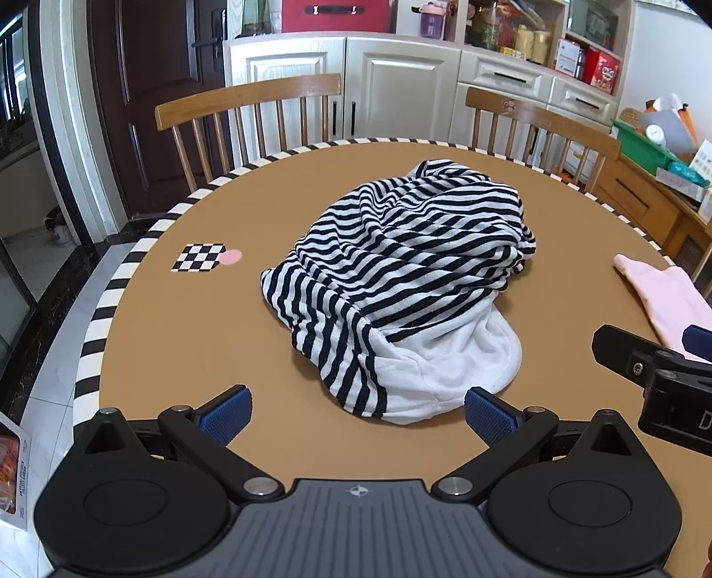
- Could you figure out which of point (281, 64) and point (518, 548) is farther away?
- Of the two, point (281, 64) and point (518, 548), the farther is point (281, 64).
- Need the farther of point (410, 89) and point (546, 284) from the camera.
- Between point (410, 89) and point (546, 284), the greater distance from the camera belongs to point (410, 89).
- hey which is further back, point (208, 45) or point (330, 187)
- Given point (208, 45) and point (330, 187), the farther one from the lens is point (208, 45).
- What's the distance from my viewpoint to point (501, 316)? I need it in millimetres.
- The depth at point (501, 316) is 298 mm.
